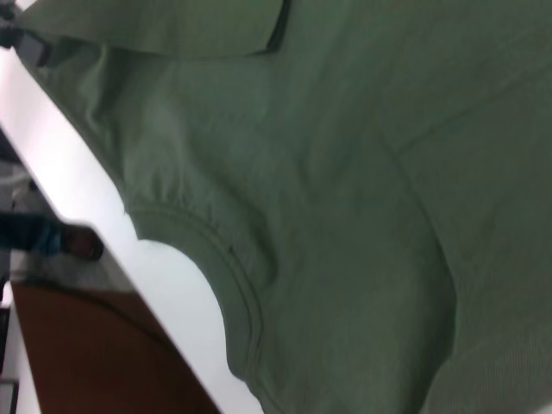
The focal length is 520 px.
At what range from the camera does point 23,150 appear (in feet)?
1.70

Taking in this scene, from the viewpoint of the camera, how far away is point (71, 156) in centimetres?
46.3

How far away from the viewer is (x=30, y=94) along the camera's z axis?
0.53m

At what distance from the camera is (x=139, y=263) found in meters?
0.38

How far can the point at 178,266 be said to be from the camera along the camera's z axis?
0.35 metres

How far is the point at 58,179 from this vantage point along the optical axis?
18.47 inches

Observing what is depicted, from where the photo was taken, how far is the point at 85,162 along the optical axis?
0.45 m

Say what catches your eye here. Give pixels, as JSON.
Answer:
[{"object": "brown floor", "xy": [96, 354]}, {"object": "collar", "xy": [234, 276]}]
